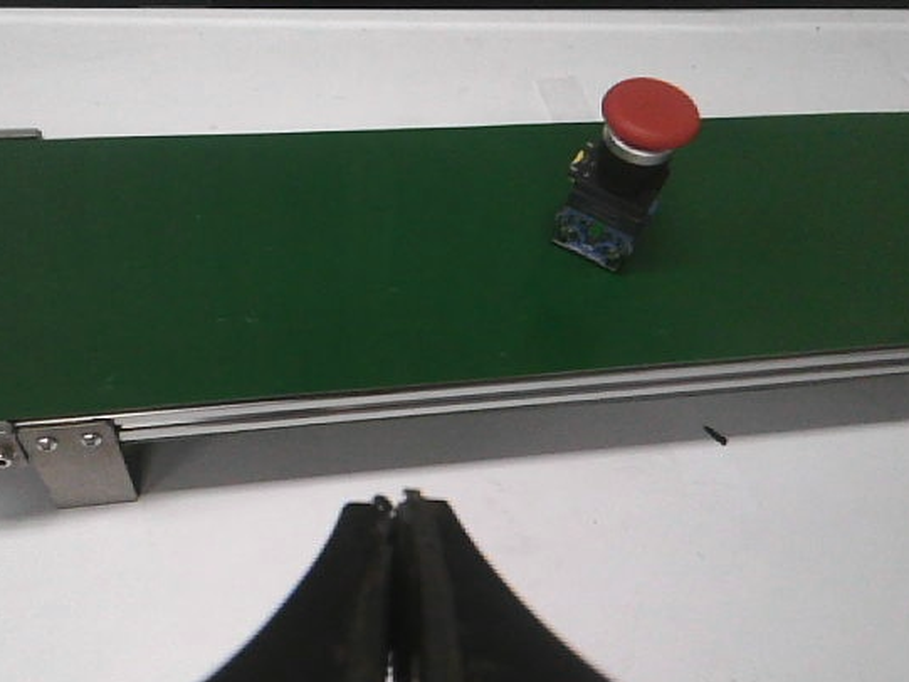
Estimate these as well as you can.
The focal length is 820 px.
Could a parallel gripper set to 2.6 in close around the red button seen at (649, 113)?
yes
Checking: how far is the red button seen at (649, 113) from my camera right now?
roughly 31.3 cm
